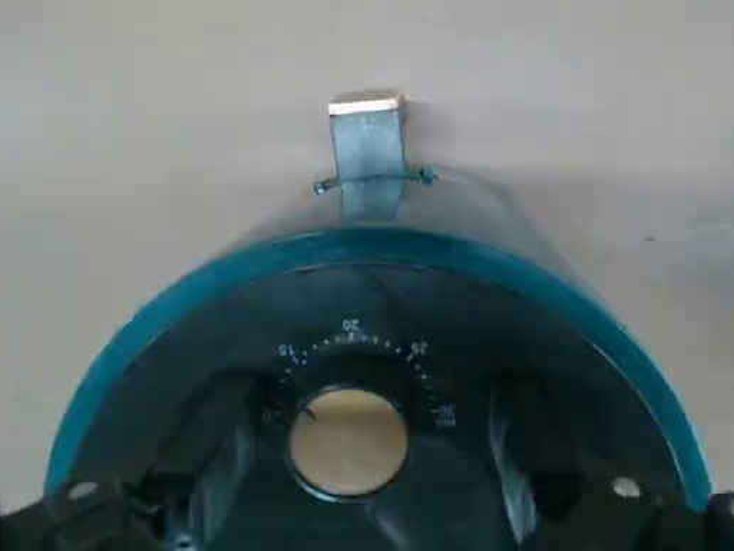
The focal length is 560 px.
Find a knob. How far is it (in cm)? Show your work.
Position in the image: (349, 438)
Edges: (288, 442), (407, 442)
Size in pixels = 407 - 288 = 119 px
True size: about 3.1 cm
Distance from the camera = focal length * true size / size in pixels = 560 * 3.1 / 119 = 14.6 cm
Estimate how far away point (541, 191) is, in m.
0.411
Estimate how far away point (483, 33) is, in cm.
39.7
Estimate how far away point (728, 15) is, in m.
0.389
